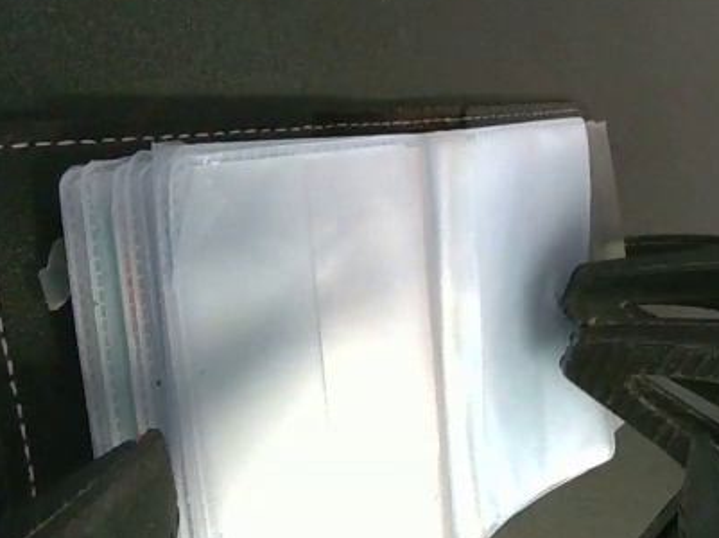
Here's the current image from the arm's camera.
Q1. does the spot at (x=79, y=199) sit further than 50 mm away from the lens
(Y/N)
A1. Y.

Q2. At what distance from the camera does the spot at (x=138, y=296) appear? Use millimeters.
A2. 103 mm.

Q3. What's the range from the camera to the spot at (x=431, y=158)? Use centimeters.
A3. 14.1 cm.

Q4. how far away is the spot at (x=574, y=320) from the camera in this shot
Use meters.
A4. 0.183 m.

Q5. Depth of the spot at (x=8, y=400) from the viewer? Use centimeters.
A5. 10.2 cm.

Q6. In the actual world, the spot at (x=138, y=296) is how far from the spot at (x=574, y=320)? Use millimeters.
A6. 119 mm.

